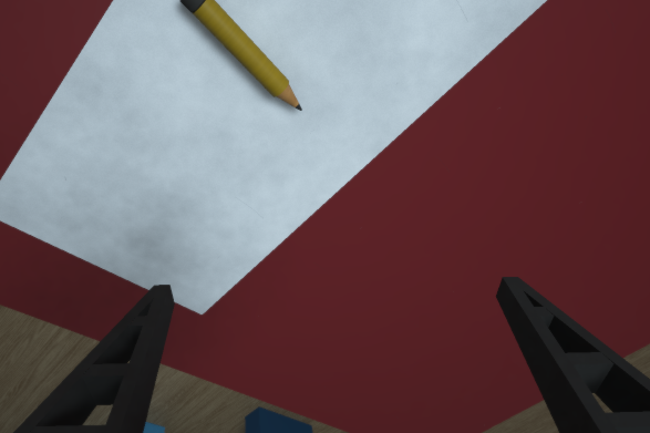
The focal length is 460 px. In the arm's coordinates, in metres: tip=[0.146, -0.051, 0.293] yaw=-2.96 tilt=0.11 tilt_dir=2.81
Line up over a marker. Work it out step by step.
Marker: pixel (237, 42)
Spot straight below the gripper: (269, 19)
Offset right in the image: about -0.022 m
Offset up in the image: about -0.009 m
Image right, in the arm's axes = (cos(yaw), sin(yaw)) = (cos(-2.96), sin(-2.96)) = (-0.984, -0.181)
Image up, in the arm's axes = (-sin(yaw), cos(yaw)) = (0.181, -0.984)
Move = offset right * image right + offset up * image up = -0.022 * (-0.984, -0.181) + (-0.009) * (0.181, -0.984) = (0.020, 0.013) m
Target = tip + move = (0.146, -0.051) + (0.020, 0.013) = (0.166, -0.038) m
Length of the move = sqrt(0.020^2 + 0.013^2) = 0.024 m
Lined up before moving (within 0.02 m)? 0.024 >= 0.02, so no
